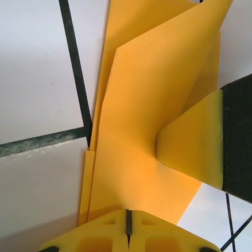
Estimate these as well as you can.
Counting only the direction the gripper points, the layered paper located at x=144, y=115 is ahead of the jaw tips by 3.1 centimeters.
